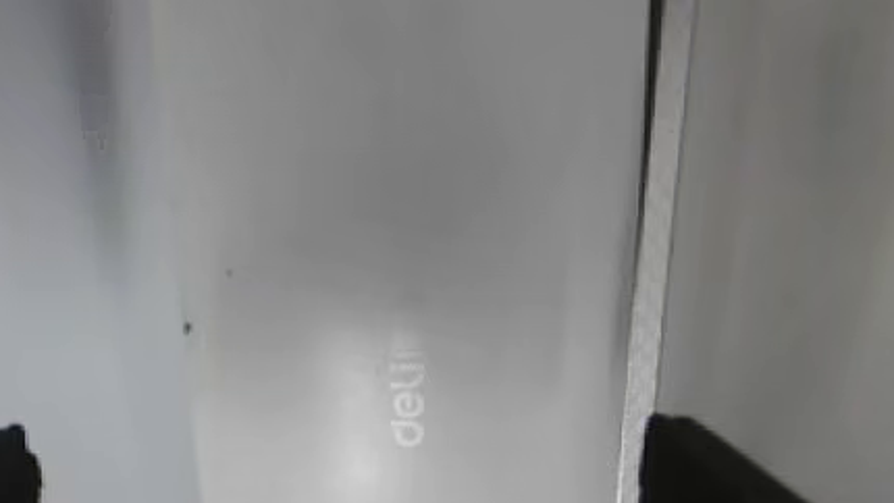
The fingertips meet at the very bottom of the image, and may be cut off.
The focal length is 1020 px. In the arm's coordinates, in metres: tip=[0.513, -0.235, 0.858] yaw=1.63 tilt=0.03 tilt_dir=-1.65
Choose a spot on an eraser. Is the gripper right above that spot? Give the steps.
Eraser: at (404, 254)
Where the gripper would land: (337, 397)
Error right in the picture: about 0.009 m
Error up in the picture: about 0.020 m
Picture right, in the arm's axes = (cos(yaw), sin(yaw)) = (cos(1.63), sin(1.63)) = (-0.059, 0.998)
Picture up, in the arm's axes = (-sin(yaw), cos(yaw)) = (-0.998, -0.059)
Move = error right * picture right + error up * picture up = 0.009 * (-0.059, 0.998) + 0.020 * (-0.998, -0.059) = (-0.020, 0.008) m
Goal = tip + move = (0.513, -0.235) + (-0.020, 0.008) = (0.493, -0.227) m
Length of the move = sqrt((-0.020)^2 + 0.008^2) = 0.022 m
Lined up (within 0.02 m)? 0.022 >= 0.02, so no
